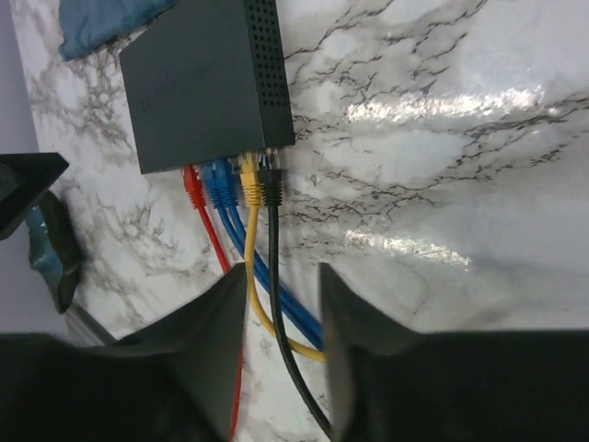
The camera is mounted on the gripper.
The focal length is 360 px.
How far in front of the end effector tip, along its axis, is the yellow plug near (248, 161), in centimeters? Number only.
9.0
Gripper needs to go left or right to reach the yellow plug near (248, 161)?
left
